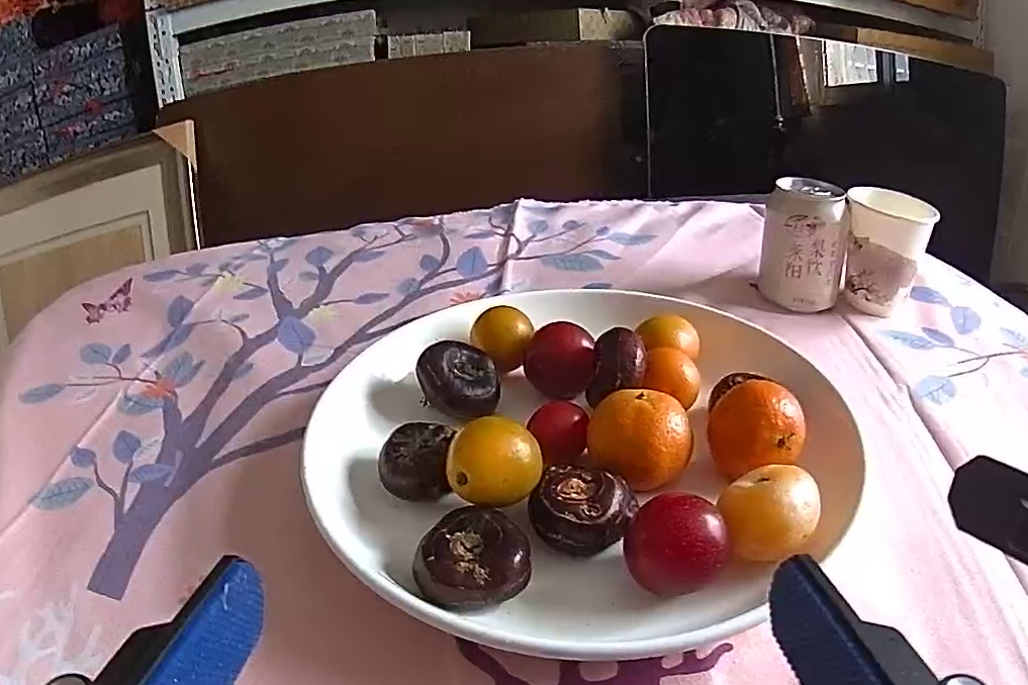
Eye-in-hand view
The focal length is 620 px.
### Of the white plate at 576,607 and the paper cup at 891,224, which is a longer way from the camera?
the paper cup

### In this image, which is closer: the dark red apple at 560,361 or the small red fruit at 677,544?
the small red fruit

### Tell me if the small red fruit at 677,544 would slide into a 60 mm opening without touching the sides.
yes

